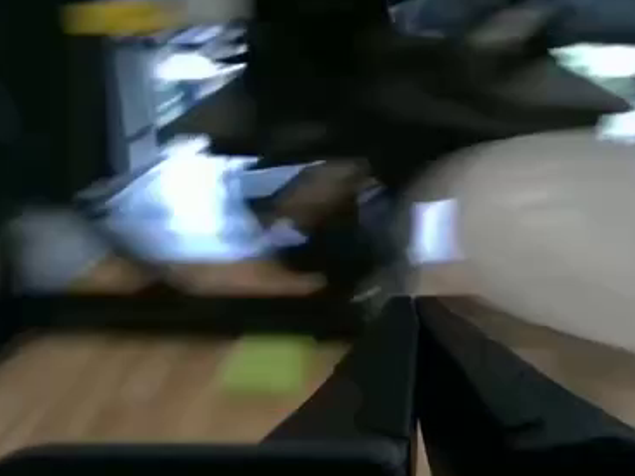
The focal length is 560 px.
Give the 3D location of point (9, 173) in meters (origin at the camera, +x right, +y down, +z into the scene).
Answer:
(-0.305, -0.065, 0.578)

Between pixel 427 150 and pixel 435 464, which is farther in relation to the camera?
pixel 427 150

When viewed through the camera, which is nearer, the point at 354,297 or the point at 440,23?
the point at 440,23

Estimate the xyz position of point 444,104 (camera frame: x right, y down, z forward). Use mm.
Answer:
(50, -52, 214)

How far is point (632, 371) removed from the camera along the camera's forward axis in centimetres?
54.2

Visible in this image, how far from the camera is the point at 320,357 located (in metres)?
0.577

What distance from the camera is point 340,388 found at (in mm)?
69

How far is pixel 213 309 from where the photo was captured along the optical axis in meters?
0.625

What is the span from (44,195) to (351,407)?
2.040 feet

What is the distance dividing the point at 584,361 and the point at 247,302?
14.37 inches

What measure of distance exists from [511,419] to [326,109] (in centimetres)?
18.1

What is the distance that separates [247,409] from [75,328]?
9.40 inches

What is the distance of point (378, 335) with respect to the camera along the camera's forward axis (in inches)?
3.39

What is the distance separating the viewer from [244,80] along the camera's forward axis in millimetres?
266

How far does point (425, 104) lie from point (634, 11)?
3164mm

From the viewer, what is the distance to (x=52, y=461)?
1.42 inches

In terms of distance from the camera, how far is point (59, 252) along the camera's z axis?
2.124ft

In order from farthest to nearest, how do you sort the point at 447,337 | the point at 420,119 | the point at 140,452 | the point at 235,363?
1. the point at 235,363
2. the point at 420,119
3. the point at 447,337
4. the point at 140,452

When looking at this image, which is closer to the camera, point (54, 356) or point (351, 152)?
point (351, 152)

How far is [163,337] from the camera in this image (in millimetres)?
619

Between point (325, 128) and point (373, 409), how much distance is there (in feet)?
0.565

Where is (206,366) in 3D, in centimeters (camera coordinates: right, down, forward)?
(-11.0, 12.9, 57.5)

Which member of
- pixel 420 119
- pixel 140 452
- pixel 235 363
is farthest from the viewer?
pixel 235 363
